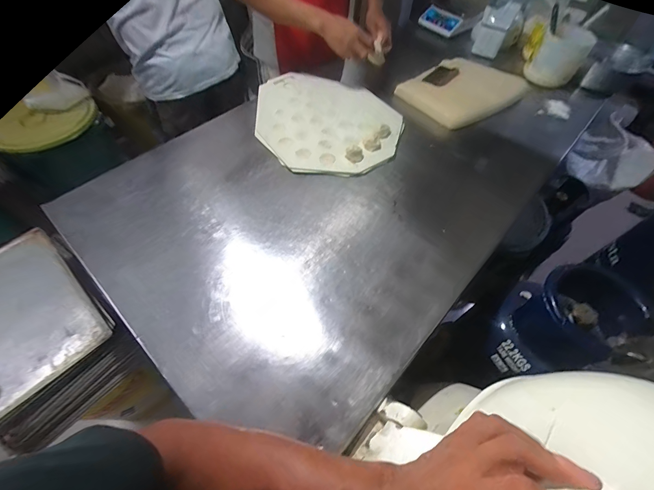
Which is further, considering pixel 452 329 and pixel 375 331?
pixel 452 329

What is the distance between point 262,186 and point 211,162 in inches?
7.12

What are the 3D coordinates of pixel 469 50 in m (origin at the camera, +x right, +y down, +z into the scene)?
(0.551, -0.750, 1.164)

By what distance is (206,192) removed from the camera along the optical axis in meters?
0.763

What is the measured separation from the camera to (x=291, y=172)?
811 millimetres

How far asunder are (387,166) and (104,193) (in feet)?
2.468

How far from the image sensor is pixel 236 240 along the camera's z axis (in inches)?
26.88

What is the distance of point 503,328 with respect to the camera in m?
0.788

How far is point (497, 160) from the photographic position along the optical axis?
864 mm

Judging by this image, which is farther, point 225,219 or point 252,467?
point 225,219

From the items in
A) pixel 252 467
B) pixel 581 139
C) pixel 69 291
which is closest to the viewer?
pixel 252 467

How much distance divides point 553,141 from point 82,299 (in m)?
1.410

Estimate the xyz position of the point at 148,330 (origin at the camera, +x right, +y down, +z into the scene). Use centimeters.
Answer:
(-33.5, 16.1, 56.7)

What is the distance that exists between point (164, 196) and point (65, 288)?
371 mm

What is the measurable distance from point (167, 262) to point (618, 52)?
1550 mm

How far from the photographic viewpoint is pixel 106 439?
249 mm

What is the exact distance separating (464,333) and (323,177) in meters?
0.710

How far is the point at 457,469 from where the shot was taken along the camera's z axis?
9.00 inches

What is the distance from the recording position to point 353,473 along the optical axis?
278 millimetres

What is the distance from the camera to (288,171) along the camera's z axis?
0.813m

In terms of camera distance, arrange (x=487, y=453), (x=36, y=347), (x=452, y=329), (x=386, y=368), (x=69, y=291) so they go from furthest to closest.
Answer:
(x=452, y=329) > (x=69, y=291) > (x=36, y=347) > (x=386, y=368) > (x=487, y=453)

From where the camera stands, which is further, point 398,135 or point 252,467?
point 398,135

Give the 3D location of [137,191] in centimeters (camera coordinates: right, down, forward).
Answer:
(-45.8, -13.0, 72.8)
